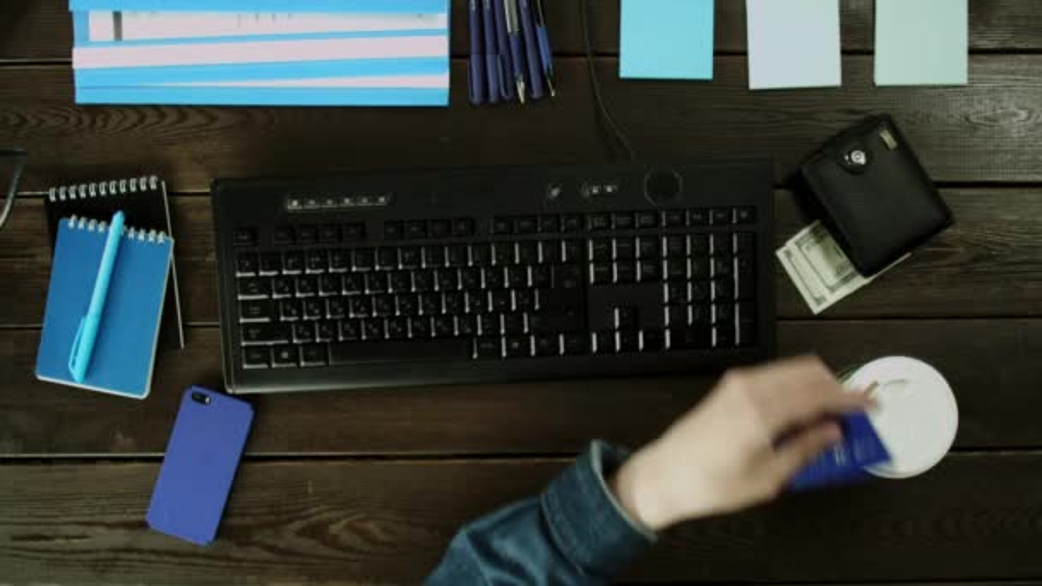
Query: need distance the surface at (x=328, y=72) to the blue pen seen at (x=96, y=304)
A rough figure will do. Answer in a sentence.
Result: A straight line from the surface at (x=328, y=72) to the blue pen seen at (x=96, y=304) would be 11 inches long.
Query: Give the depth of the black computer keyboard seen at (x=496, y=276) relative to the camera. A rough figure will do. Answer in a sentence.
Result: Along the camera's viewing axis, the black computer keyboard seen at (x=496, y=276) is 40 inches out.
Query: How far would I have to move to get from the surface at (x=869, y=7) to the blue spiral notebook seen at (x=119, y=312) in a straight line? A rough figure will do. Answer in a sentence.
Result: The actual distance between the surface at (x=869, y=7) and the blue spiral notebook seen at (x=119, y=312) is close to 27 inches.
Query: In this picture, how far from the camera is the blue spiral notebook seen at (x=119, y=312)? A rough figure will do. Answer in a sentence.
Result: From the lens, the blue spiral notebook seen at (x=119, y=312) is about 42 inches away.
